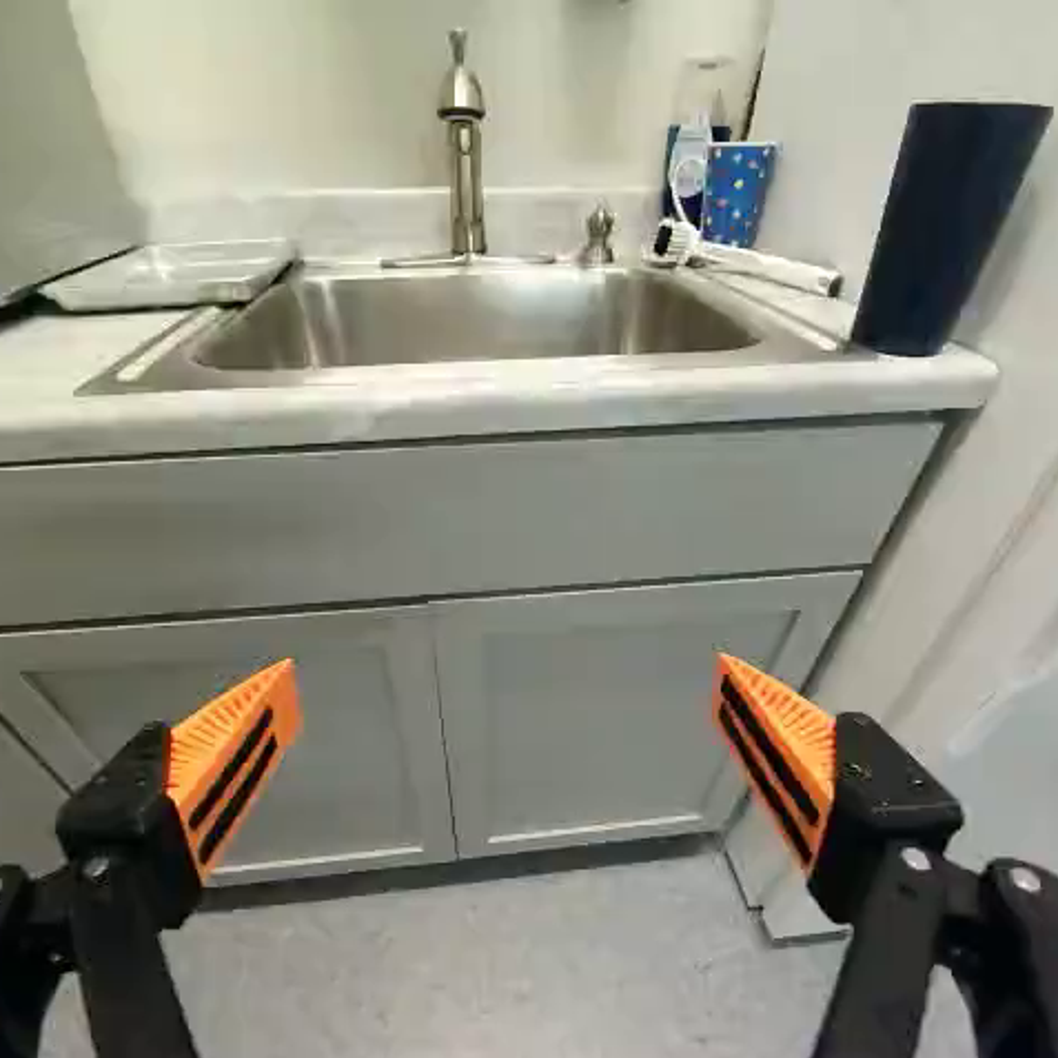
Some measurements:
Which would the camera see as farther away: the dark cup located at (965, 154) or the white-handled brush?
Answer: The white-handled brush.
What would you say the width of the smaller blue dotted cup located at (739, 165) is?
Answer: 7.7 centimetres.
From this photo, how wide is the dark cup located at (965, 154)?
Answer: 8.0 centimetres.
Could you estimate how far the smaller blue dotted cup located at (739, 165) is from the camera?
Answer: 68.9 centimetres.
